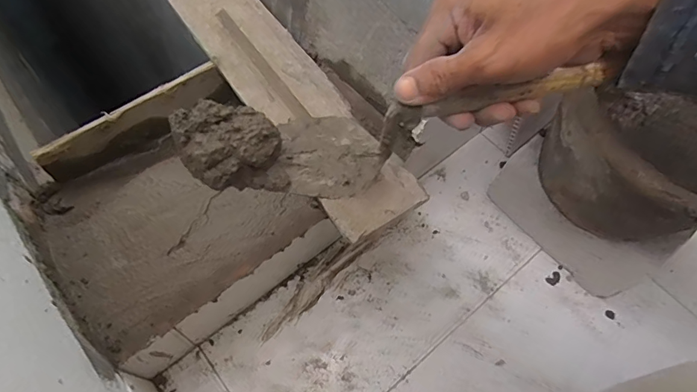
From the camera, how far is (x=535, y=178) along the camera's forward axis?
0.547 m

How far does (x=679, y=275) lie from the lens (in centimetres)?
60.1

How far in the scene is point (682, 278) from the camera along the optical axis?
23.62 inches

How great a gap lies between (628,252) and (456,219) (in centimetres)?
19.8

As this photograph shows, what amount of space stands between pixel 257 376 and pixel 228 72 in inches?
14.59

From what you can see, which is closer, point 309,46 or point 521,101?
point 521,101

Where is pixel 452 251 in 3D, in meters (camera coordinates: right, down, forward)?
(0.136, 0.073, 0.592)

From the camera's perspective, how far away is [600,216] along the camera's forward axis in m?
0.452

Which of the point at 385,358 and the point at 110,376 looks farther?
the point at 385,358

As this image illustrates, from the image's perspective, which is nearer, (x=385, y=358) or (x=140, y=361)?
(x=140, y=361)

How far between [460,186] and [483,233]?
3.08 inches

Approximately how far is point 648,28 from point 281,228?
0.350 meters

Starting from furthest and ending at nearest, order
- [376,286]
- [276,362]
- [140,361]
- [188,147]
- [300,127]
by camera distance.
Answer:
[376,286], [276,362], [140,361], [300,127], [188,147]

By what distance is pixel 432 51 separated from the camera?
273 millimetres

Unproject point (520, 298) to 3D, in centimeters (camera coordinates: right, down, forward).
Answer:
(21.5, 12.9, 56.7)

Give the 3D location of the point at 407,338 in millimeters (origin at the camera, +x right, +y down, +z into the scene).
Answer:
(70, 171, 533)

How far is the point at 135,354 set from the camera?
41.2 centimetres

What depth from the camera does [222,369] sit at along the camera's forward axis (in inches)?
19.70

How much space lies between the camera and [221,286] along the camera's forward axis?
444 millimetres

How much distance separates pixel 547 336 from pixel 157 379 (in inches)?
18.08

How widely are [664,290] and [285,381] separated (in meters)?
0.496

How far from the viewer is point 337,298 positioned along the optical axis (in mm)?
551

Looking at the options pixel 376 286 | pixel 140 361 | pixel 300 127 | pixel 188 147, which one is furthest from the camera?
pixel 376 286
